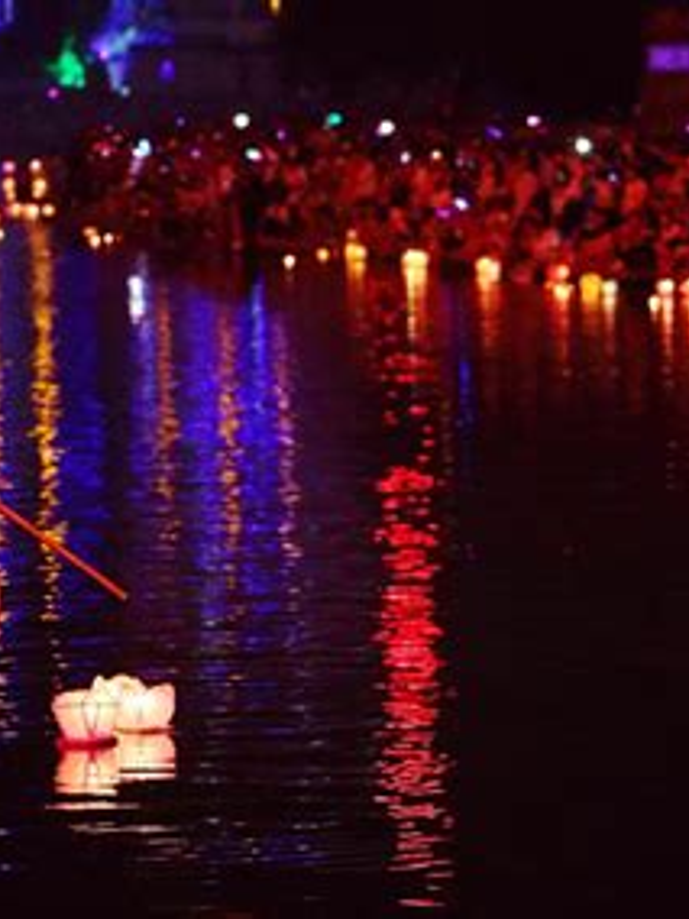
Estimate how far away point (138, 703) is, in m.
15.133
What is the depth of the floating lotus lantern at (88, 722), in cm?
1494.5
